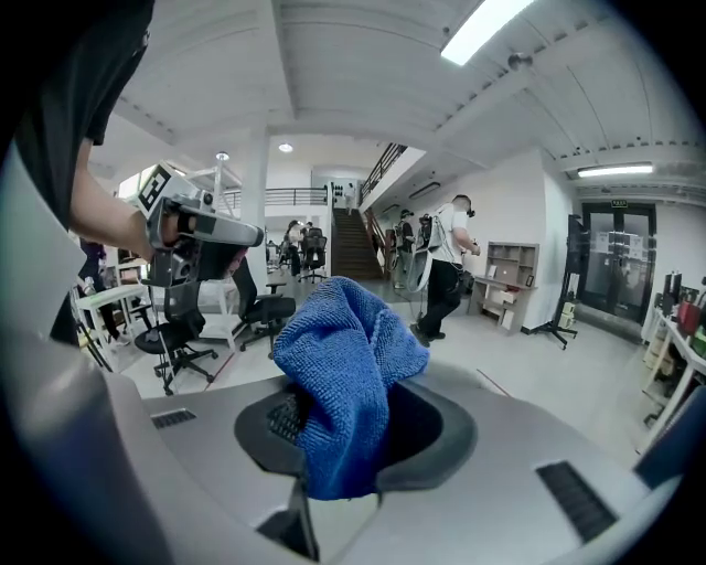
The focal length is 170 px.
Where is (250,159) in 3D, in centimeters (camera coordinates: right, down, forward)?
(-133.1, -157.5, 158.9)

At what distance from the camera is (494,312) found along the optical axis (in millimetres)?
2427

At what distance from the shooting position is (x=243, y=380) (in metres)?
1.184

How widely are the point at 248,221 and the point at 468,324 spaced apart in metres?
3.426

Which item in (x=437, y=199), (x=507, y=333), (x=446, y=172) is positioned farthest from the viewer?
(x=437, y=199)

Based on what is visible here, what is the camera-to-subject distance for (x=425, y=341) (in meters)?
1.878

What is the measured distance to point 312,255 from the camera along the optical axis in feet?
12.112

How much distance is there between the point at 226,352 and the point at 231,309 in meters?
0.487

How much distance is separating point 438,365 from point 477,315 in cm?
311.3

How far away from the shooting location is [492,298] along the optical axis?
8.173ft

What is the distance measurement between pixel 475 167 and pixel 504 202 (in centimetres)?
110.5

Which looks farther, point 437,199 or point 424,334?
point 437,199

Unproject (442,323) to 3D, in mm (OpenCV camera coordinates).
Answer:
(1346, 612, 2421)

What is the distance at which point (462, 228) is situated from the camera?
1476 mm

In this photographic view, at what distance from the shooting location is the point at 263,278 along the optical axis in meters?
2.009

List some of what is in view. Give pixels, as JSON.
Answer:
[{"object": "cloth", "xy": [337, 360]}]

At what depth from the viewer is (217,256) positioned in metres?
0.178

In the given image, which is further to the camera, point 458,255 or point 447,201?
point 447,201
